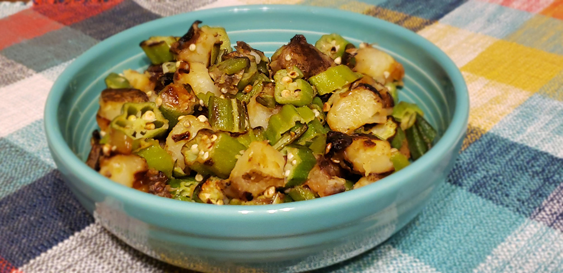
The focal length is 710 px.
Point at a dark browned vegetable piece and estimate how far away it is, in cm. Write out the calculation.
Pixel: (300, 58)
Opposite edges: (273, 54), (334, 62)
Apparent size = √((334 − 273)² + (62 − 54)²) = 62 px
True size ≈ 2.6 cm
Distance from the camera = focal length × true size ÷ apparent size = 710 × 2.6 ÷ 62 = 29.8 cm
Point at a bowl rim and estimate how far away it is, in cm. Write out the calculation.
Pixel: (256, 210)
Opposite edges: (50, 143), (466, 109)
Apparent size = √((466 − 50)² + (143 − 109)²) = 417 px
True size ≈ 14.9 cm
Distance from the camera = focal length × true size ÷ apparent size = 710 × 14.9 ÷ 417 = 25.4 cm
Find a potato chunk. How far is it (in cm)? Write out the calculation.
Pixel: (256, 171)
Opposite edges: (230, 196), (278, 151)
Apparent size = √((278 − 230)² + (196 − 151)²) = 66 px
True size ≈ 2.5 cm
Distance from the camera = focal length × true size ÷ apparent size = 710 × 2.5 ÷ 66 = 26.9 cm
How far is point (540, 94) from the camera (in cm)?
38.1
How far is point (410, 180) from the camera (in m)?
0.246
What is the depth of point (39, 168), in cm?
33.5
